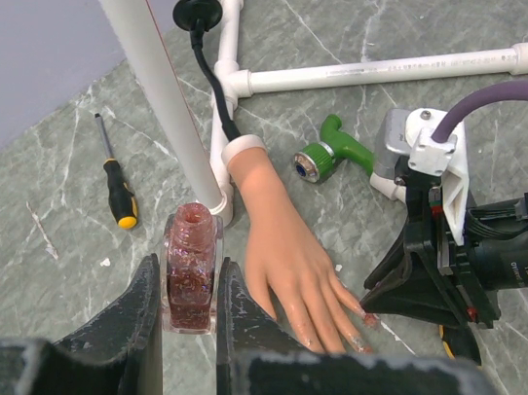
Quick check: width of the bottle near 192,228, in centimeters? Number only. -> 1.6
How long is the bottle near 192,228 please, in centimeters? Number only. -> 4.2
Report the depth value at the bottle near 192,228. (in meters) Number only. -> 0.133
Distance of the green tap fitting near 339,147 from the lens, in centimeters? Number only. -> 46.2
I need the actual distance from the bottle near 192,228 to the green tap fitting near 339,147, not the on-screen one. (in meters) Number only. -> 0.368
